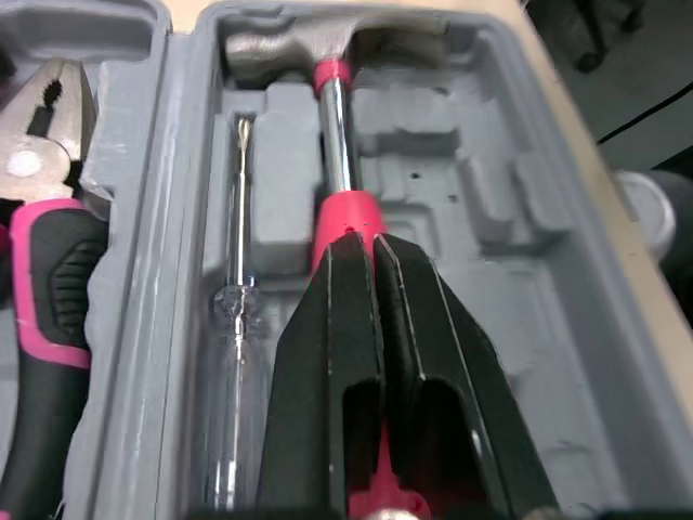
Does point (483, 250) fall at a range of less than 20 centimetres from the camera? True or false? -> true
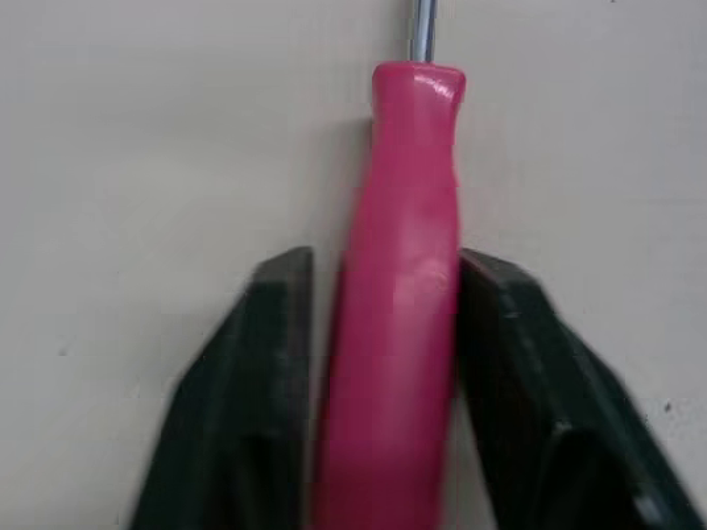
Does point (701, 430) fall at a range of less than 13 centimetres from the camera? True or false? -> true
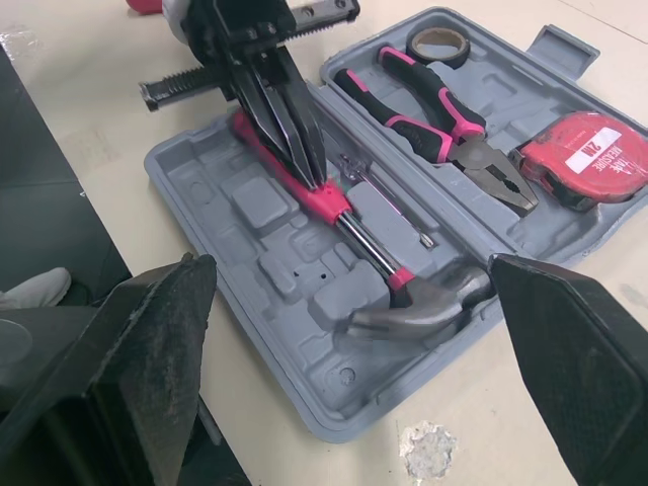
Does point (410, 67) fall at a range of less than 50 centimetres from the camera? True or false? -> true
